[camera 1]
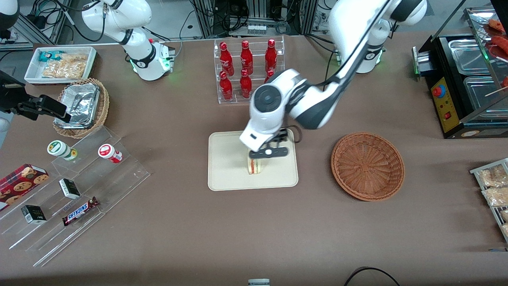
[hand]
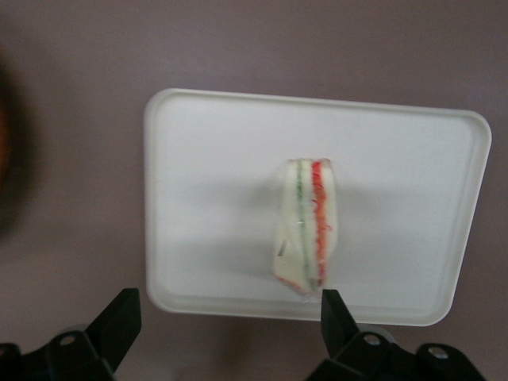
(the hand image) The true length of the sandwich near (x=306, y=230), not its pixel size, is 147mm.
